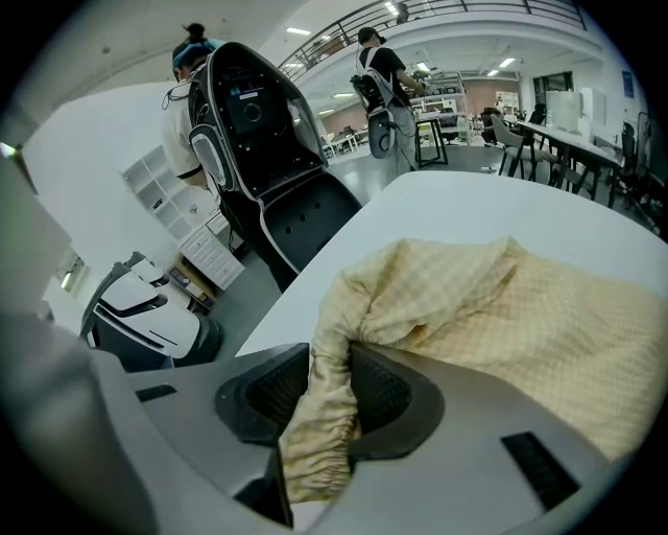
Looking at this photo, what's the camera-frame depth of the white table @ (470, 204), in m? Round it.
Approx. 0.19 m
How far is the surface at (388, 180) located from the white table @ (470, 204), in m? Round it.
Approx. 2.53 m
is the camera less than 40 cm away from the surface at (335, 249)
Yes
